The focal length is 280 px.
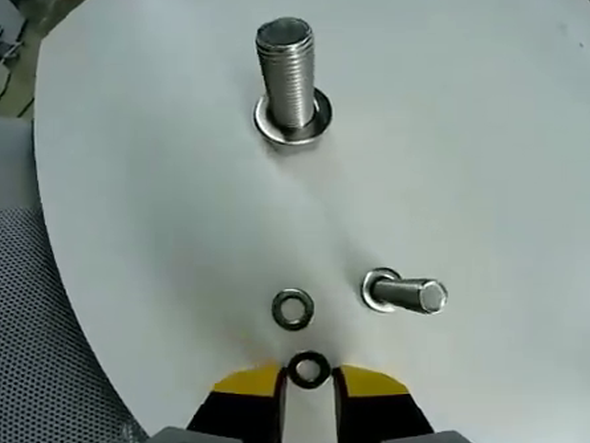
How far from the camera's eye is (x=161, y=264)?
0.134 metres

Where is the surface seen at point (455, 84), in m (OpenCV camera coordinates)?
(0.105, -0.094, 0.148)

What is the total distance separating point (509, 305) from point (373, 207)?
0.098 meters

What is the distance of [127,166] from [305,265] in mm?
122

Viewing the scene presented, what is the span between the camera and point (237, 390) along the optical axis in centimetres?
8.1

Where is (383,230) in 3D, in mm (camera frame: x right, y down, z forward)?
(43, 4, 131)

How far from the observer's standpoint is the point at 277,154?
14.2 centimetres

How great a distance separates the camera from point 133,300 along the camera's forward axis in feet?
0.428

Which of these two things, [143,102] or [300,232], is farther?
[143,102]

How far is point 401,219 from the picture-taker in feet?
0.430

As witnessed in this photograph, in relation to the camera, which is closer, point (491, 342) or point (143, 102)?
point (491, 342)

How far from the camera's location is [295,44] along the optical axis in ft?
0.257

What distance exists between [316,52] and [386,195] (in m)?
0.104

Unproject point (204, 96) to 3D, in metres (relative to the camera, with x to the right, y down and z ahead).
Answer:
(-0.055, -0.078, 0.154)

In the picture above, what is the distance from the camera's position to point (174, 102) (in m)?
0.155

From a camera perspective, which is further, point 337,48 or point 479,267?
point 337,48

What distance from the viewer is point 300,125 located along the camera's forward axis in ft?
0.407

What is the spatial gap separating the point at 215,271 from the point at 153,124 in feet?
0.335

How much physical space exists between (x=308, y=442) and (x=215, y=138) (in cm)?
16.9

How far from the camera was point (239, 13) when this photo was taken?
0.172 m

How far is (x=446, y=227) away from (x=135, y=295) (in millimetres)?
168
